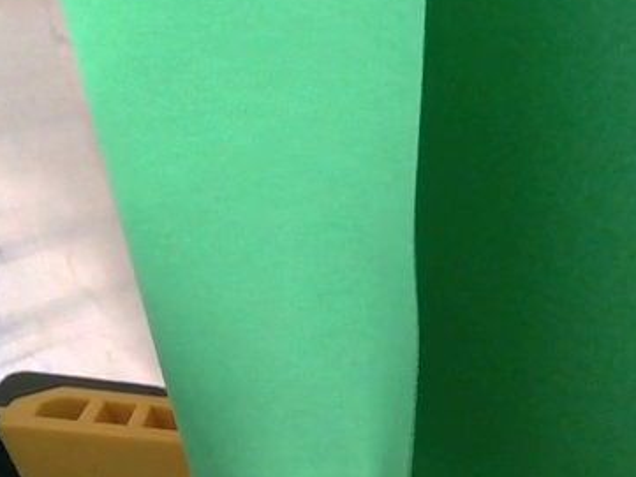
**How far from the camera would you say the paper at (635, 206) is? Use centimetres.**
Around 6 cm.

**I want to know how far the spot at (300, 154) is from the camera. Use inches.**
I'd estimate 4 in.

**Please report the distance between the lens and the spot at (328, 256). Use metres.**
Around 0.09 m.

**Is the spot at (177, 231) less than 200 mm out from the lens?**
Yes

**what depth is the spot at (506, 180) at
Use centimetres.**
7 cm from the camera.

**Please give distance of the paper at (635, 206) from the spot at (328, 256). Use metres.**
0.04 m or so.

